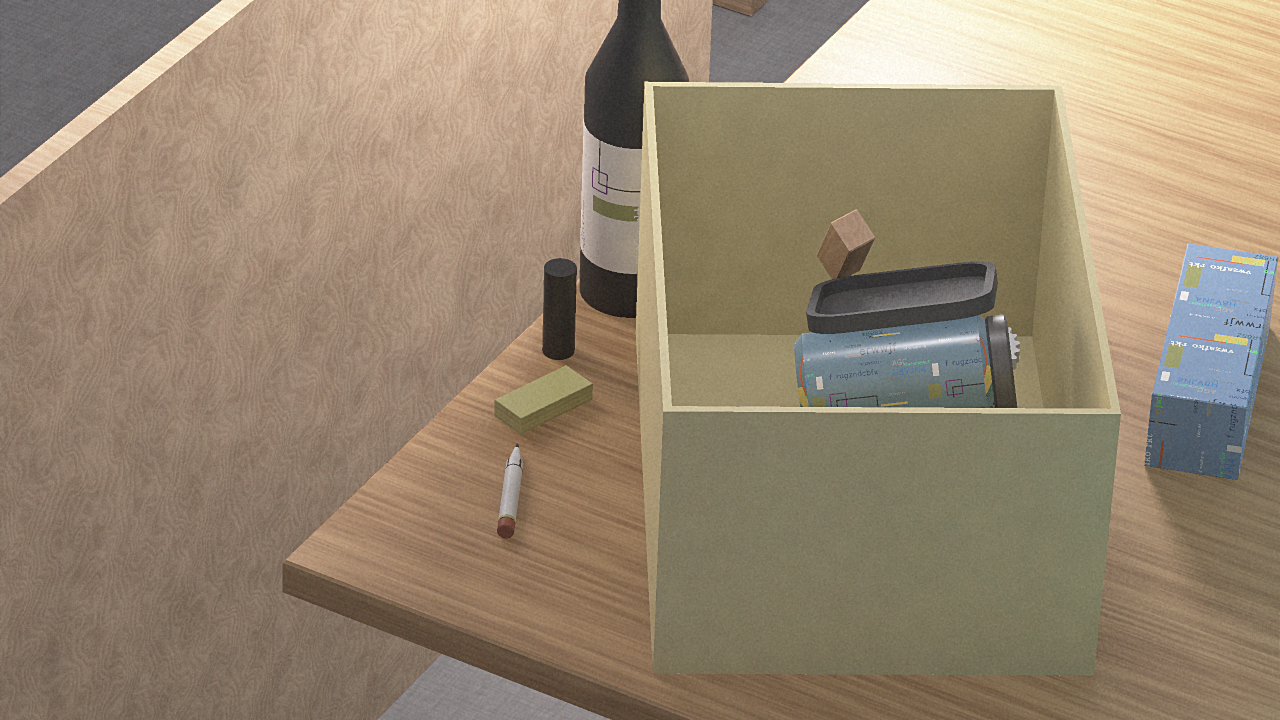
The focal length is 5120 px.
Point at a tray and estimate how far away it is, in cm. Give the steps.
Location: (902, 297)
Endpoints: (807, 309), (996, 286)
Span in pixels = sqrt((996 - 807)^2 + (309 - 286)^2) = 190 px
True span ≈ 13.0 cm
Depth = focal length * true span / span in pixels = 5120 * 13.0 / 190 = 350.3 cm
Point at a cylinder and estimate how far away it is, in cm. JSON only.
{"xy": [559, 309], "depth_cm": 373.2}
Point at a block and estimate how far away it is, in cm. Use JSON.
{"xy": [846, 245], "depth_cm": 353.7}
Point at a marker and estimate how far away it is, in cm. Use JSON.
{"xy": [510, 494], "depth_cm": 360.4}
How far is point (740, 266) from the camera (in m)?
3.75
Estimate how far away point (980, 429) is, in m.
3.35
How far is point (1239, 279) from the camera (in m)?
3.76
